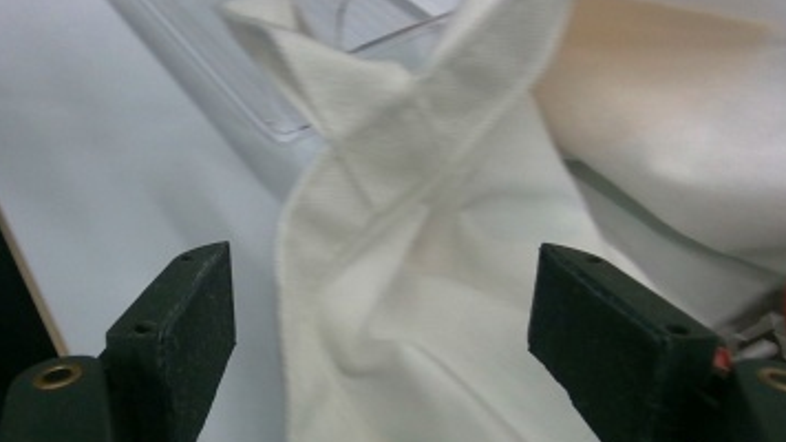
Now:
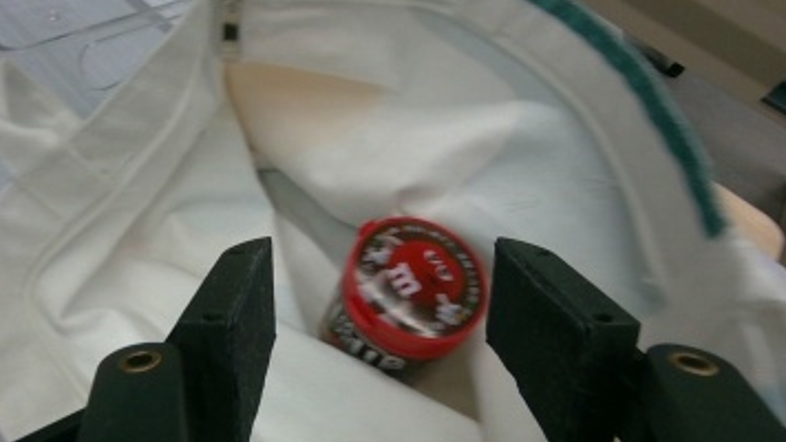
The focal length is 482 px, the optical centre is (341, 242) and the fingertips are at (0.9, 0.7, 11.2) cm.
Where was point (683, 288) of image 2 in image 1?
out of view
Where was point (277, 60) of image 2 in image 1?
out of view
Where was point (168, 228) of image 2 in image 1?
[459, 232]
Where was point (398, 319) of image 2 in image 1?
out of view
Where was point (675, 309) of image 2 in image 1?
out of view
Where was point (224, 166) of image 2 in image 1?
[527, 151]
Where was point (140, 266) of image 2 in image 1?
[430, 283]
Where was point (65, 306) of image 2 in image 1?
[357, 336]
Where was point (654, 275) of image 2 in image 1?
out of view
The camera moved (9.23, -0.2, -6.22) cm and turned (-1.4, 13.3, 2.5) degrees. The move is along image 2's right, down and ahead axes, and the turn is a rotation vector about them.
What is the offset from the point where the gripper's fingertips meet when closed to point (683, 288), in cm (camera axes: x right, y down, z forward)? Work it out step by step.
Same point in image 1: out of view, so can't triangulate
Depth ≈ 14.8 cm
Right of the camera = (x - centre x) × depth / focal length = (683 - 341) × 14.8 / 482 = 10.5 cm
Down from the camera = (y - centre y) × depth / focal length = (288 - 242) × 14.8 / 482 = 1.4 cm
From the fingertips = (right, down, depth) - fingertips = (10.5, 1.4, 14.8) - (0.9, 0.7, 11.2) = (9.6, 0.7, 3.6) cm
If I closed now, would that point be between the fingertips? no
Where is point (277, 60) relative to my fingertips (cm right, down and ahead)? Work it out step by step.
Same point in image 1: out of view, so can't triangulate
Depth ≈ 24.5 cm
Right of the camera = (x - centre x) × depth / focal length = (277 - 341) × 24.5 / 482 = -3.3 cm
Down from the camera = (y - centre y) × depth / focal length = (60 - 242) × 24.5 / 482 = -9.3 cm
From the fingertips = (right, down, depth) - fingertips = (-3.3, -9.3, 24.5) - (0.9, 0.7, 11.2) = (-4.2, -10.0, 13.3) cm
If I closed now, would that point be between the fingertips? no
